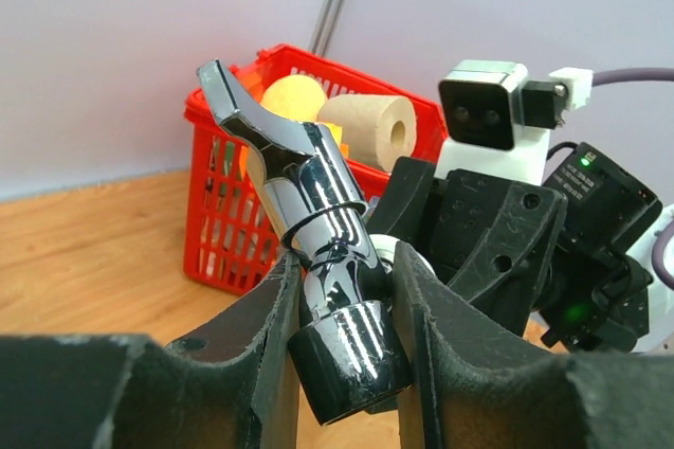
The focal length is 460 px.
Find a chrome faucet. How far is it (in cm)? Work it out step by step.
Location: (345, 348)
Endpoints: (273, 113), (370, 406)
Size in pixels = √((370 - 273)² + (406 - 113)²) = 309 px
True size ≈ 7.6 cm
Distance from the camera = focal length · true size / size in pixels = 460 · 7.6 / 309 = 11.3 cm
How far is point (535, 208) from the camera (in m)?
0.201
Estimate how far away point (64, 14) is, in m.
0.550
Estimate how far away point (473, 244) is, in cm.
22.7
